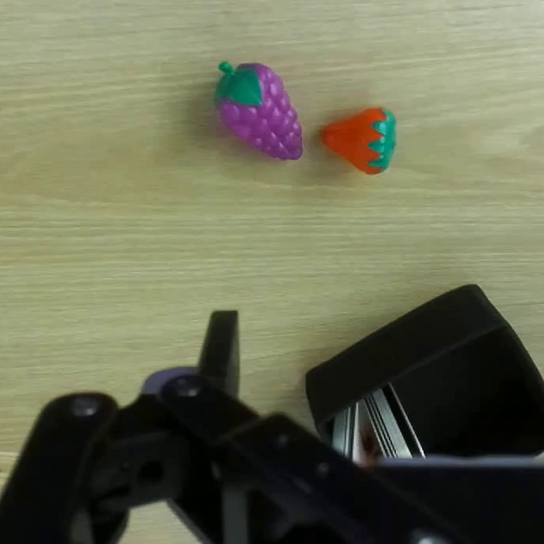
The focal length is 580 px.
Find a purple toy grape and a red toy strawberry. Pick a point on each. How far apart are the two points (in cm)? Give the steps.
Purple toy grape: pixel (263, 115), depth ~ 36.8 cm
Red toy strawberry: pixel (363, 141), depth ~ 38.6 cm
Difference in the image plane ~ 6.7 cm
Depth difference = 38.6 - 36.8 = 1.8 cm
Total distance = sqrt(difference in the image plane**2 + depth difference**2) = sqrt(6.7**2 + 1.8**2) = 6.9 cm
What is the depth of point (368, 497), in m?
0.08
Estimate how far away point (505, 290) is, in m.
0.49
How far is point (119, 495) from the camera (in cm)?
11.2
